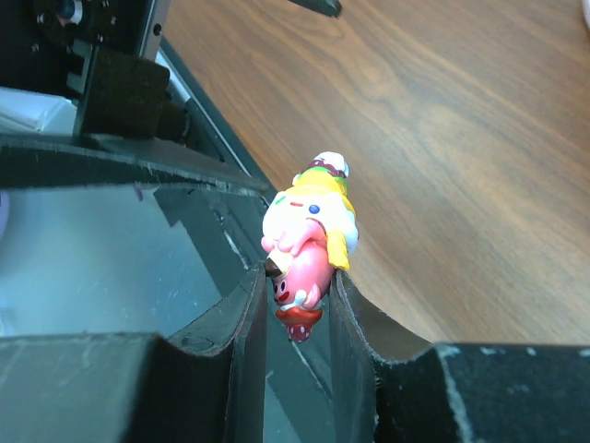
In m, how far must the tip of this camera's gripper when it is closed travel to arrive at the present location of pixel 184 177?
0.069

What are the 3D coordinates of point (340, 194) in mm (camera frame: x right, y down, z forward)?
(15, -13, 146)

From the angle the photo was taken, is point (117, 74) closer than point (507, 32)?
Yes

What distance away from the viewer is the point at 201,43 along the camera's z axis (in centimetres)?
54.7

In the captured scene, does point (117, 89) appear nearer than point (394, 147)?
Yes

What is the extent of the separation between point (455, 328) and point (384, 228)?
4.60 inches

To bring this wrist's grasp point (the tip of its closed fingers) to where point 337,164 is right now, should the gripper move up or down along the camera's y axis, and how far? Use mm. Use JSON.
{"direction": "up", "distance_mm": 46}

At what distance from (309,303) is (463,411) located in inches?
3.96

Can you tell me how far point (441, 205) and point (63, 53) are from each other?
320 mm

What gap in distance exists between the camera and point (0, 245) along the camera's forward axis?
25.88 inches

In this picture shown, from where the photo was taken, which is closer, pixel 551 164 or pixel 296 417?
pixel 551 164

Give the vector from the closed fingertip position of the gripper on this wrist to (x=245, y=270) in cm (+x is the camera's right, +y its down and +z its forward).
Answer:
(-6.6, 3.4, 28.3)

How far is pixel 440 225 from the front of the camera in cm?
35.6

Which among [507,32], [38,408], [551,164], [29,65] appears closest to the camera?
[38,408]

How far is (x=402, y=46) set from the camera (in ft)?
1.338

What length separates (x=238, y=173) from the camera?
0.633ft

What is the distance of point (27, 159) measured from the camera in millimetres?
134

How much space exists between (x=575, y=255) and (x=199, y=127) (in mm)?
460

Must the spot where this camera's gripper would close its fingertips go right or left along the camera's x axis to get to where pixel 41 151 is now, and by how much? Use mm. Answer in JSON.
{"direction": "left", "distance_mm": 98}

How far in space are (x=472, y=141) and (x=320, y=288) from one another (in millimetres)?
298

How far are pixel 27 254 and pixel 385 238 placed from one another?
61.4cm

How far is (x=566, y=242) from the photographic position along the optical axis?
1.018ft

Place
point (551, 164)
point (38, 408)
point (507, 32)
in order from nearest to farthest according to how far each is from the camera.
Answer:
point (38, 408), point (551, 164), point (507, 32)

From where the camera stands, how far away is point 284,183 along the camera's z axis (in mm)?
440

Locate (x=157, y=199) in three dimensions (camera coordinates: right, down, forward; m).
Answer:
(-0.207, -0.039, 0.515)

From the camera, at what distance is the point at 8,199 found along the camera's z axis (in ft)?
2.221

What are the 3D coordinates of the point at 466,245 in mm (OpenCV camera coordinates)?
(156, 18, 343)
